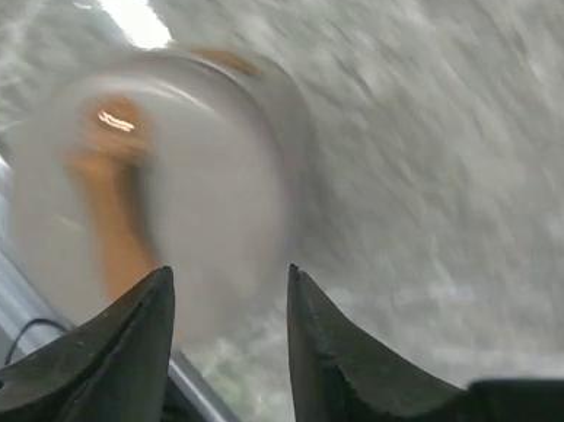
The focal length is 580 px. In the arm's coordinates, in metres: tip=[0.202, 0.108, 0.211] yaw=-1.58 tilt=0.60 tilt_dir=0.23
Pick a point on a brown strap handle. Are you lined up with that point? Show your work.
Brown strap handle: pixel (115, 130)
Going straight down, the gripper lands at: (253, 233)
Error right in the image: about -0.043 m
Error up in the image: about 0.034 m
Image right, in the arm's axes = (cos(yaw), sin(yaw)) = (cos(-1.58), sin(-1.58)) = (-0.009, -1.000)
Image up, in the arm's axes = (-sin(yaw), cos(yaw)) = (1.000, -0.009)
Move = error right * image right + error up * image up = -0.043 * (-0.009, -1.000) + 0.034 * (1.000, -0.009) = (0.034, 0.043) m
Target = tip + move = (0.202, 0.108) + (0.034, 0.043) = (0.236, 0.151) m
Length of the move = sqrt(0.034^2 + 0.043^2) = 0.055 m
Lined up (within 0.02 m)? 0.055 >= 0.02, so no
